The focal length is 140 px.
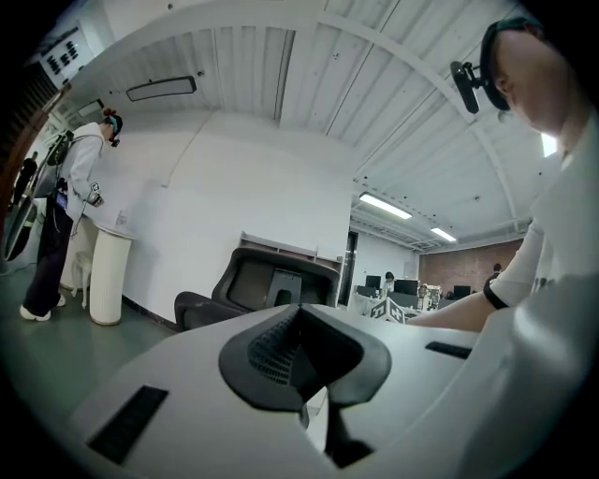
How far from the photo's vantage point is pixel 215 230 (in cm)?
115.9

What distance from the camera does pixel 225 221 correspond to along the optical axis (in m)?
1.191

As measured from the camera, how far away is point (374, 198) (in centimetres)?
206.0

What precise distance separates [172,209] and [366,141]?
2.432 meters

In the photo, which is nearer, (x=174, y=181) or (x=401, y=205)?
(x=174, y=181)

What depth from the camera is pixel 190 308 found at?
25.2 cm

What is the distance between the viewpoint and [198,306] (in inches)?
10.07

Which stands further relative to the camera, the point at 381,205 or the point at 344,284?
the point at 344,284

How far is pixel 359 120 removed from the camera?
52.52 inches

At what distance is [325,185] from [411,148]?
1.399 m

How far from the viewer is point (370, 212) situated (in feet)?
10.565

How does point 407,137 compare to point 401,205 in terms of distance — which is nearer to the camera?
point 407,137

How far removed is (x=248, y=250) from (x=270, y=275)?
76 mm

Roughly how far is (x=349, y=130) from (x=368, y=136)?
0.261 metres

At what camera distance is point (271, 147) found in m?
1.433

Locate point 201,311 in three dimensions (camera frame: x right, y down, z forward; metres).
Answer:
(-0.209, 0.165, 0.253)

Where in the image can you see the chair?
(270,282)

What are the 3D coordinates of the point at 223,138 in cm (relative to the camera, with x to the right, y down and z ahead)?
(-85.3, -112.3, 133.1)
